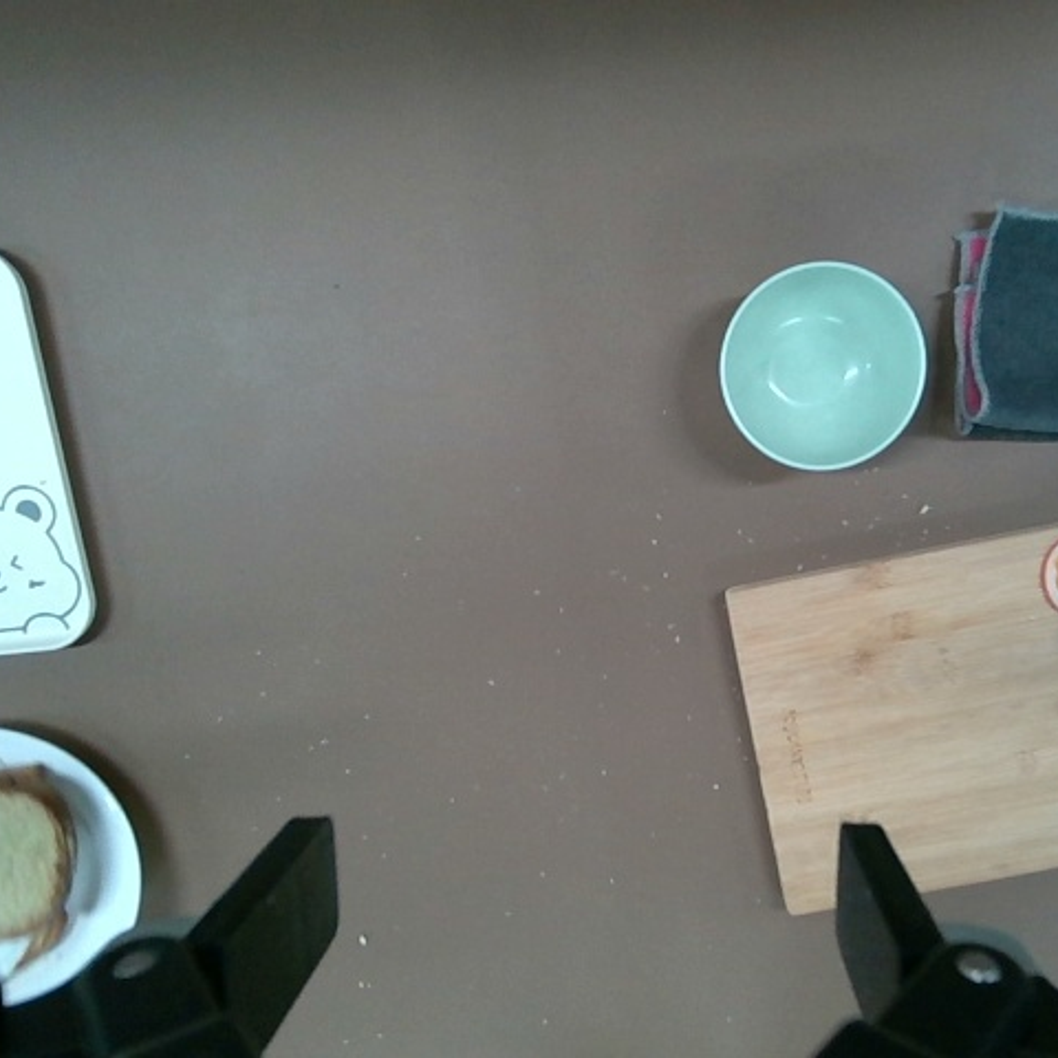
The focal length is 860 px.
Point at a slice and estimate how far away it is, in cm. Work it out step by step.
Position in the image: (7, 825)
Opposite edges: (7, 770), (7, 937)
Size in pixels = 937 - 770 = 167 px
True size: about 11.0 cm
Distance from the camera = focal length * true size / size in pixels = 860 * 11.0 / 167 = 56.6 cm
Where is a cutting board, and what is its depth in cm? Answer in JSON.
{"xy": [922, 704], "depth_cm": 57.0}
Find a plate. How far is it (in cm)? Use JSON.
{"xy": [104, 898], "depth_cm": 60.2}
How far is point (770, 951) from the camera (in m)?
0.617
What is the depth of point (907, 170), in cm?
53.1
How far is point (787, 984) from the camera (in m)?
0.621
